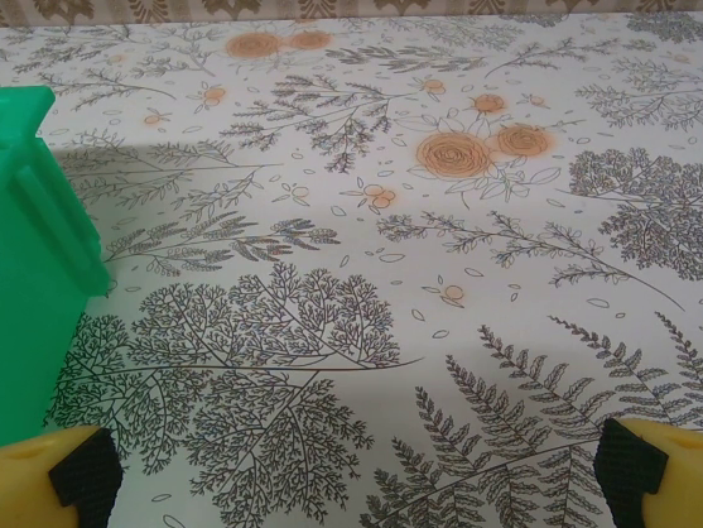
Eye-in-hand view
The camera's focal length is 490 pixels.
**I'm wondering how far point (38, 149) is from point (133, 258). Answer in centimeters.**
About 7.2cm.

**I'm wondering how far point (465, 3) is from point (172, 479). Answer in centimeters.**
About 40.6cm.

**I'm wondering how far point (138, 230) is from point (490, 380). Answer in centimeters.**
About 17.3cm.

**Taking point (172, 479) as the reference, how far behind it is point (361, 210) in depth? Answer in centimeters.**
My estimate is 7.9cm.

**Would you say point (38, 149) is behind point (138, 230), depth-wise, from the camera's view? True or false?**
False

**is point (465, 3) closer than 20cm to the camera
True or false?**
False

